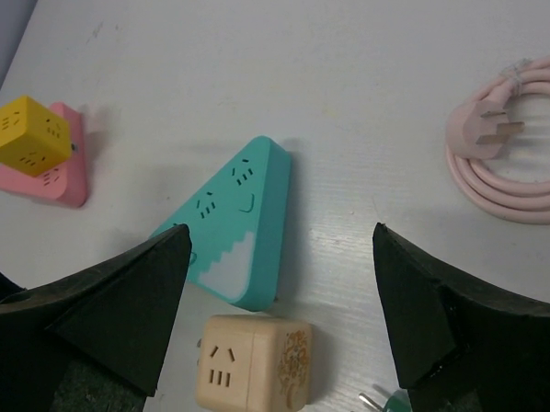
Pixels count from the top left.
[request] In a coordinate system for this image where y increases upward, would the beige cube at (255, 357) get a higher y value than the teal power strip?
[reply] no
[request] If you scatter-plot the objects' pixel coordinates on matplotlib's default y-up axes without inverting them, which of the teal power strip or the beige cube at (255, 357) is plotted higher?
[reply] the beige cube
